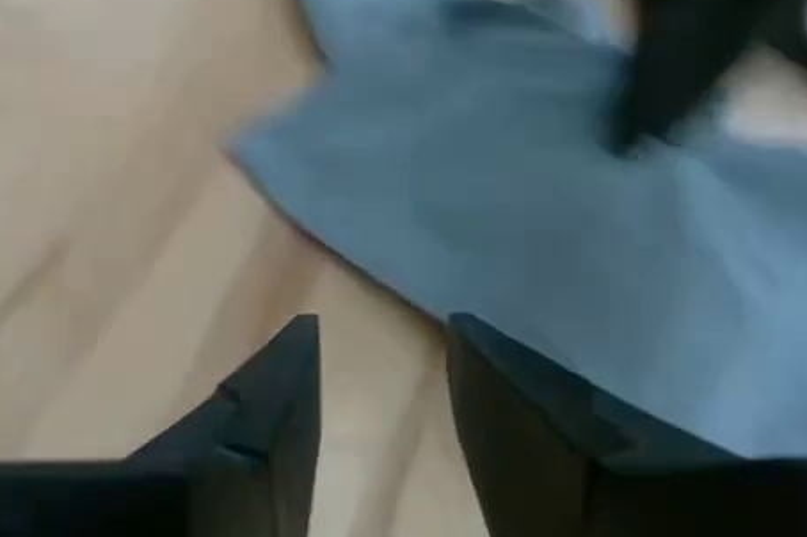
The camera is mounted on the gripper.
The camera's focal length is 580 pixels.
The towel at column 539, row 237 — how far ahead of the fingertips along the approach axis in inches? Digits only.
3.3
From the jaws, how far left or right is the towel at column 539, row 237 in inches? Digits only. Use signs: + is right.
+2.4
